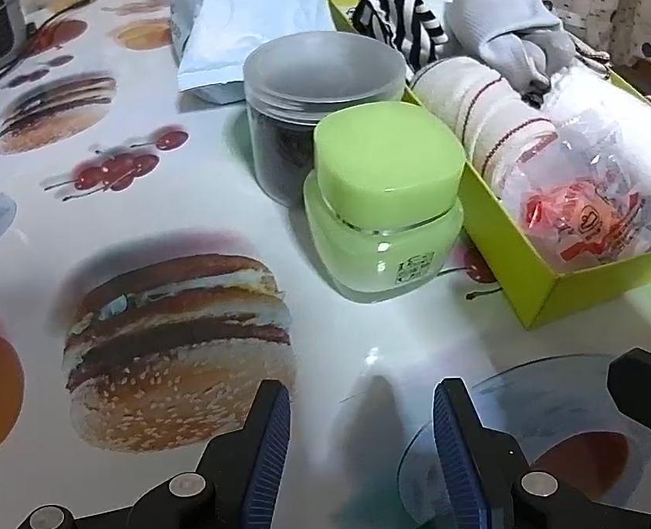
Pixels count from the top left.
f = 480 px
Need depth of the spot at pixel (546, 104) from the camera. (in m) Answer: 0.202 m.
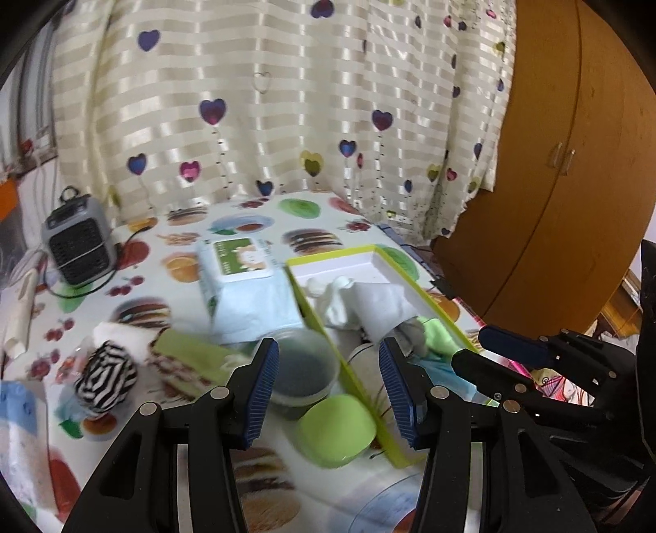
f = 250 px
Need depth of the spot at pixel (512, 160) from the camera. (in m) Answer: 0.678 m.
